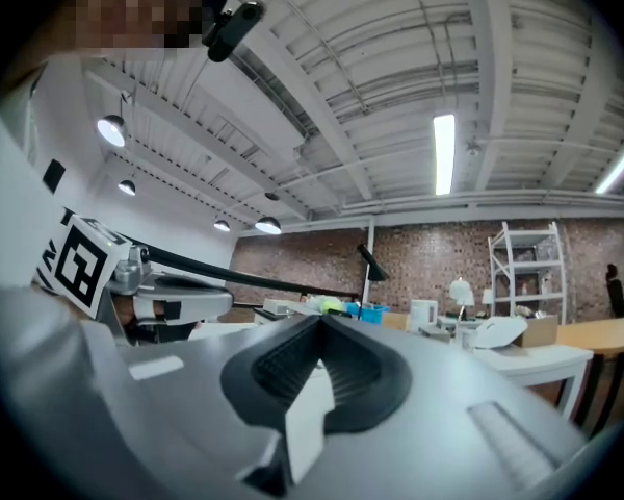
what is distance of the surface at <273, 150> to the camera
215.9 centimetres
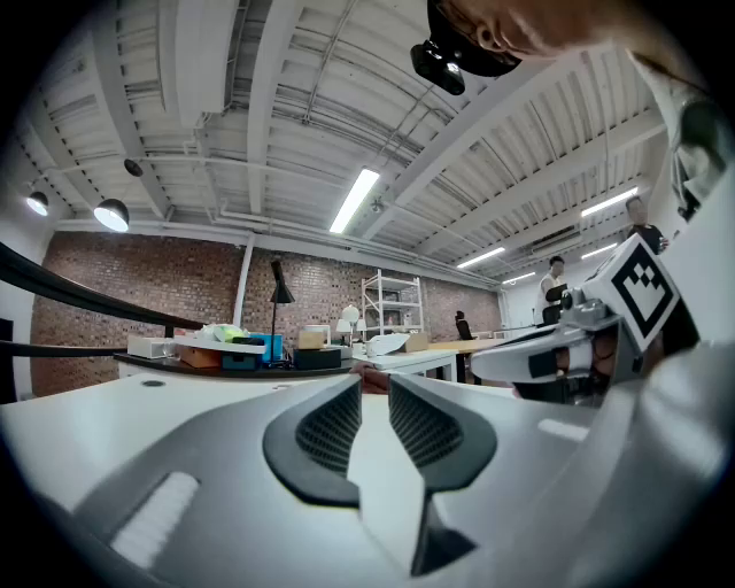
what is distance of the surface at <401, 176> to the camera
212.2 centimetres
